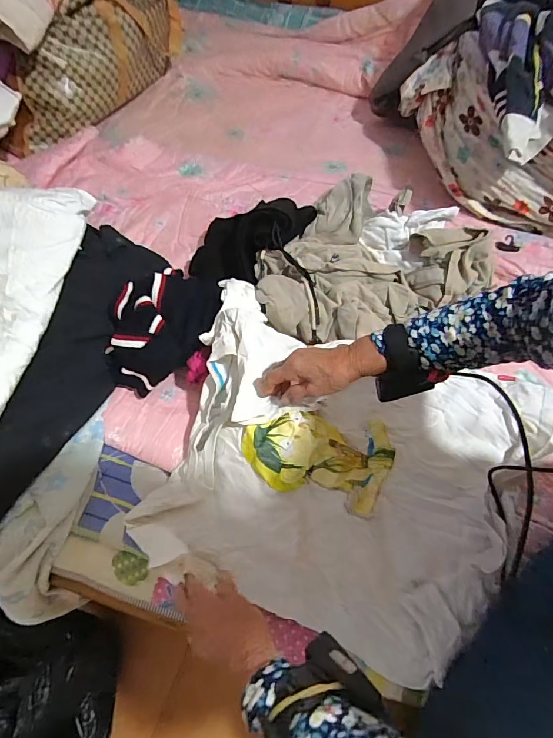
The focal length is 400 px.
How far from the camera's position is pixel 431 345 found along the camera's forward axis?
447 mm

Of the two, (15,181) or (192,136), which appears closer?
(15,181)

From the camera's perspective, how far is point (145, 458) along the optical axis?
2.089 ft

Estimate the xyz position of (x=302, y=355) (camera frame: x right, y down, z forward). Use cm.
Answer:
(3.3, -1.7, 51.6)

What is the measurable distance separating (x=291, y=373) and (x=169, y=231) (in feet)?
1.836

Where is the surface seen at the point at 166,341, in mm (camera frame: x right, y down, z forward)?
(-177, -44, 638)

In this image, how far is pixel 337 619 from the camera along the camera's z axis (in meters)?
0.491

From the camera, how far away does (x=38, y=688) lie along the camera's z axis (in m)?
0.638

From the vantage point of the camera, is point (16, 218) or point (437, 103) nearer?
point (16, 218)

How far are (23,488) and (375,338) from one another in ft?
1.815

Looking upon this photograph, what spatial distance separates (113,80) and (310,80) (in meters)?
0.555

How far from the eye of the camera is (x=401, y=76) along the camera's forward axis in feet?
3.075

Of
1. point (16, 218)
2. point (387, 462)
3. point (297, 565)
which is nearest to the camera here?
point (297, 565)

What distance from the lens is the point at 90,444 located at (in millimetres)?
637

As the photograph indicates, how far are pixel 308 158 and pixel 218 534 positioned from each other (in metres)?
0.905

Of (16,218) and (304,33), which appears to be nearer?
(16,218)

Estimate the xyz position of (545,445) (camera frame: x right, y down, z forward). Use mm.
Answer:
(375, 106, 556)

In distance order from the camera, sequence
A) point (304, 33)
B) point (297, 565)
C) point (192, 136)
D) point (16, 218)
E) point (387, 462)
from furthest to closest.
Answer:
point (304, 33) → point (192, 136) → point (16, 218) → point (387, 462) → point (297, 565)

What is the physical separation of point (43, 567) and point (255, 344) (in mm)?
442

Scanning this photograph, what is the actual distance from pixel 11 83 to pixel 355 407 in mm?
1116

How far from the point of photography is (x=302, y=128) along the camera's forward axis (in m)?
1.100

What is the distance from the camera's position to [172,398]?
699mm

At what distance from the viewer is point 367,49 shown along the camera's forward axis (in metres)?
1.182
